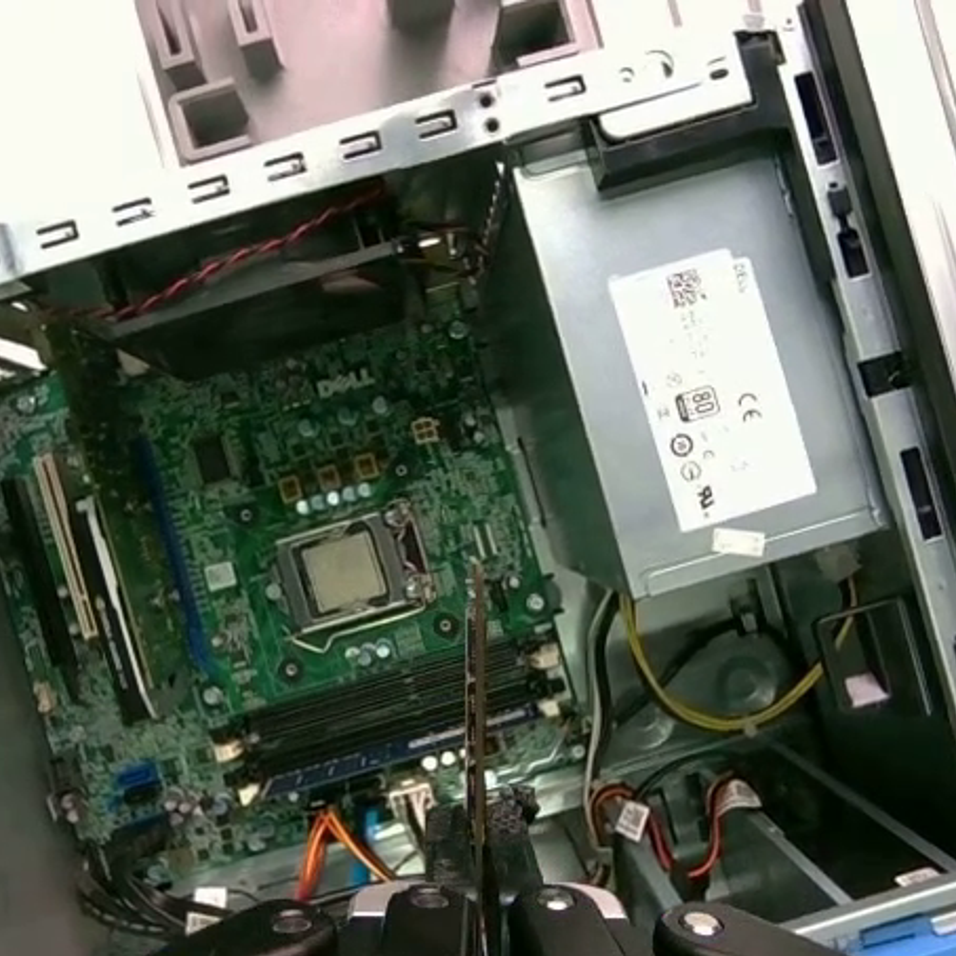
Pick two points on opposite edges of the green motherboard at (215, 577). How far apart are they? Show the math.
Real size: about 24.1 cm
Edge pixels: (17, 630), (518, 497)
Apparent size = sqrt((518 - 17)^2 + (630 - 497)^2) = 518 px
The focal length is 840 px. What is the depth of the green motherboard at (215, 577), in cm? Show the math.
Depth = focal length * real size / apparent size = 840 * 24.1 / 518 = 39.1 cm
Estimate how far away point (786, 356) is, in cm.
24.7
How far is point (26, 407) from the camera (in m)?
0.385
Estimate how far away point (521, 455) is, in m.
0.392
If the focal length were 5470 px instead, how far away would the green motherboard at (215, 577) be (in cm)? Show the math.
Depth = focal length * real size / apparent size = 5470 * 24.1 / 518 = 254.5 cm
